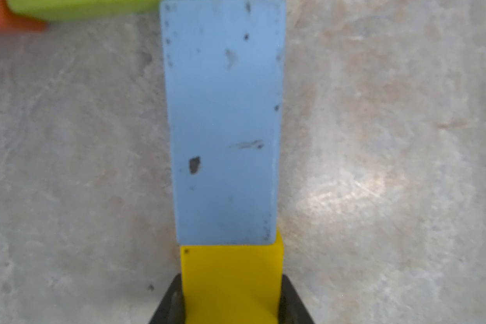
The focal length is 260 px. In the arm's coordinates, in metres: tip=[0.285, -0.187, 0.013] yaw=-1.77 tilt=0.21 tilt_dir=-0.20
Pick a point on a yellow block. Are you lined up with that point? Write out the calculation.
Yellow block: at (230, 323)
Where the gripper would land: (232, 284)
Offset right in the picture ≈ 0.000 m
Offset up in the picture ≈ 0.000 m
Picture right, in the arm's axes = (cos(yaw), sin(yaw)) = (cos(-1.77), sin(-1.77)) = (-0.198, -0.980)
Picture up, in the arm's axes = (-sin(yaw), cos(yaw)) = (0.980, -0.198)
Move = offset right · picture right + offset up · picture up = 0.000 · (-0.198, -0.980) + 0.000 · (0.980, -0.198) = (0.000, 0.000) m
New position = tip + move = (0.285, -0.187) + (0.000, 0.000) = (0.285, -0.187) m
Length of the move = √(0.000² + 0.000²) = 0.000 m
Lined up (within 0.02 m)? 0.000 < 0.02, so yes
